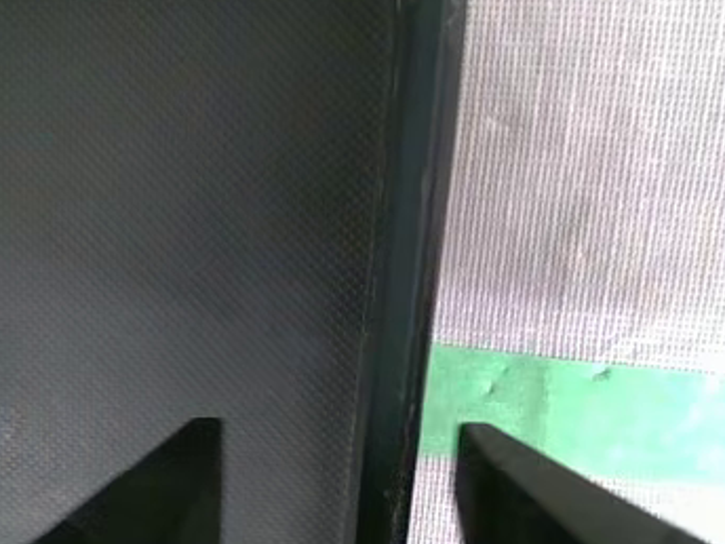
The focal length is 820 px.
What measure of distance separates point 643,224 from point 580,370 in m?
0.02

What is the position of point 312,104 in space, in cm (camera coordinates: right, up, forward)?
(-0.8, 2.6, 12.6)

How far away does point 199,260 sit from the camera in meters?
0.13

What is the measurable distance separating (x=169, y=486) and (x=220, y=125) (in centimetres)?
6.5

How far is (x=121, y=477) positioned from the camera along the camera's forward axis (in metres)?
0.08

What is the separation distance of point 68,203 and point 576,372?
86 mm

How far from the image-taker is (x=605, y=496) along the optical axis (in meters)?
0.08

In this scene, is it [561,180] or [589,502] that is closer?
[589,502]

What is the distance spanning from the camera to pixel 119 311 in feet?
0.43

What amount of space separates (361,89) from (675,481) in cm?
8.0

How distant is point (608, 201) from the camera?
0.419 feet

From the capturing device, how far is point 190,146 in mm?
128

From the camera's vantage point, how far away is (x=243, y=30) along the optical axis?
12.5 cm

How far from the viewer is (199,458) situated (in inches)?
3.44

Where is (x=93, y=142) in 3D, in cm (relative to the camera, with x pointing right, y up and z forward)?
(-4.4, 2.1, 12.8)

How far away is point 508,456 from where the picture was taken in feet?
0.31

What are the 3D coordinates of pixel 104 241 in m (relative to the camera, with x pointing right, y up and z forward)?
(-0.043, 0.005, 0.131)

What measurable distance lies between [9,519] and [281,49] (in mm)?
96

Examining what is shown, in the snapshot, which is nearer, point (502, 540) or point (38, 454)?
point (502, 540)

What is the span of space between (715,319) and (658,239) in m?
0.01

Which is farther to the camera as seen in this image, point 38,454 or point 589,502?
point 38,454
